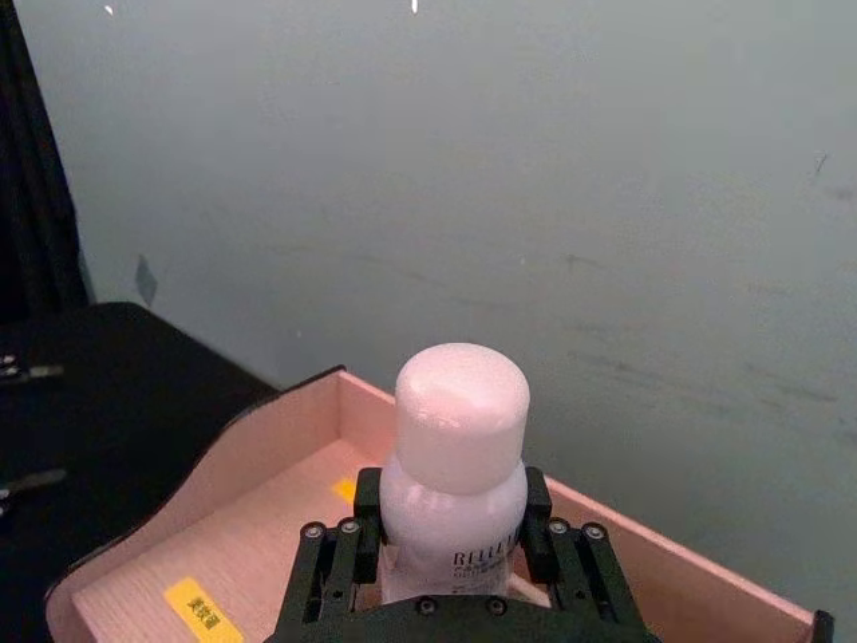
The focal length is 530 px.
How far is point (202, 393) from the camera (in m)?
0.568
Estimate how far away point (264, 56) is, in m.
0.439
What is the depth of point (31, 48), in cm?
73.8
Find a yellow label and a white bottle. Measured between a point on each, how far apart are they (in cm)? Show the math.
Yellow label: at (185, 596), depth ≈ 25.4 cm
White bottle: at (453, 478), depth ≈ 12.5 cm
Gap in the image plane ≈ 15.6 cm
Depth gap = 25.4 − 12.5 = 12.9 cm
Total distance = √(gap in the image plane² + depth gap²) = √(15.6² + 12.9²) = 20.2 cm
